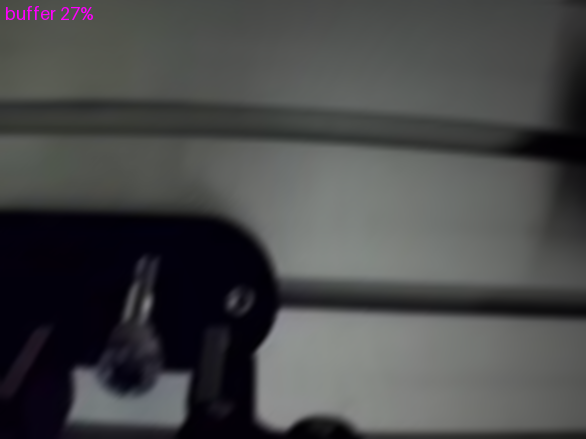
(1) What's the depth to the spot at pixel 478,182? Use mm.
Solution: 219 millimeters
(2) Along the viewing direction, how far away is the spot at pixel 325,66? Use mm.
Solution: 210 millimeters
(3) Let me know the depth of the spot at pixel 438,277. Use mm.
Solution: 223 millimeters
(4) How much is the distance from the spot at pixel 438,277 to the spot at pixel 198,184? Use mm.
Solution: 77 millimeters
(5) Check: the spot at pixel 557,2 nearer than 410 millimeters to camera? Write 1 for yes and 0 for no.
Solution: 1
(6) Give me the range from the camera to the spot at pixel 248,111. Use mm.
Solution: 218 millimeters
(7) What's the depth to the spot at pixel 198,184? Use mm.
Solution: 214 millimeters
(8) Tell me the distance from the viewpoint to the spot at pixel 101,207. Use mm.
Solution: 214 millimeters
